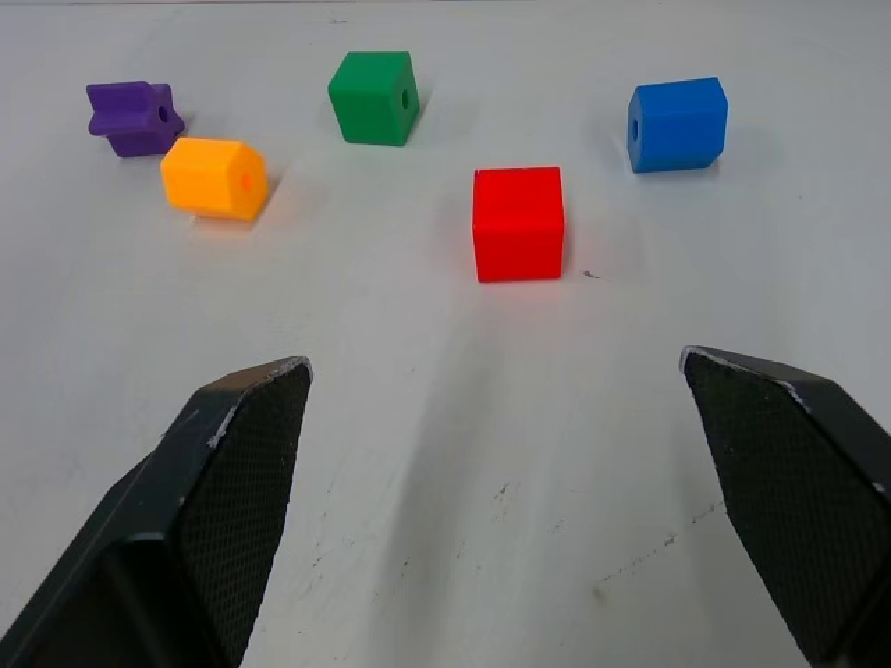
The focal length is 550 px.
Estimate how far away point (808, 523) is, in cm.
6.9
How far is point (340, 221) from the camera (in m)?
0.214
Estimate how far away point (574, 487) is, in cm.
14.5
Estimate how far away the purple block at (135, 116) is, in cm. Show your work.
Real size ≈ 3.2 cm
Edge pixels: (134, 82), (138, 155)
Size in the image = √((138 - 134)² + (155 - 82)²) = 73 px
Depth = focal length × real size / size in the image = 550 × 3.2 / 73 = 24.1 cm
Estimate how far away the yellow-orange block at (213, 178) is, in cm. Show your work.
Real size ≈ 3.0 cm
Edge pixels: (210, 216), (217, 140)
Size in the image = √((217 - 210)² + (216 - 140)²) = 76 px
Depth = focal length × real size / size in the image = 550 × 3.0 / 76 = 21.7 cm
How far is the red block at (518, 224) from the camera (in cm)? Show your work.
Real size ≈ 3.7 cm
Edge pixels: (516, 168), (521, 278)
Size in the image = √((521 - 516)² + (278 - 168)²) = 110 px
Depth = focal length × real size / size in the image = 550 × 3.7 / 110 = 18.5 cm
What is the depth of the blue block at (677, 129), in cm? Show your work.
Real size ≈ 3.1 cm
Edge pixels: (675, 83), (680, 169)
Size in the image = √((680 - 675)² + (169 - 83)²) = 86 px
Depth = focal length × real size / size in the image = 550 × 3.1 / 86 = 19.8 cm
